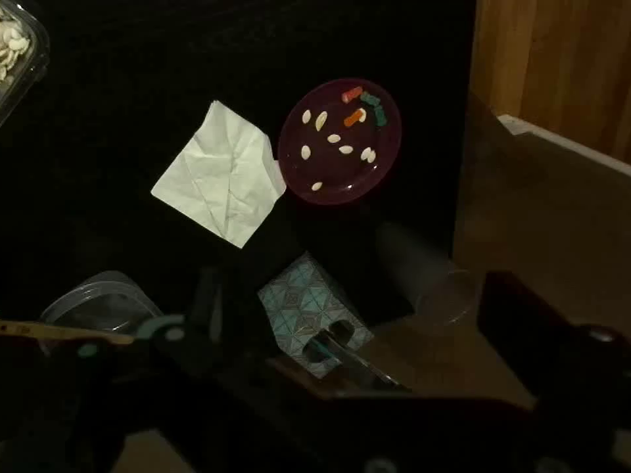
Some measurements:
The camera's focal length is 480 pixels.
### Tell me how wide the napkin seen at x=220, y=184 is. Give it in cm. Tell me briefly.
Somewhere near 16.0cm.

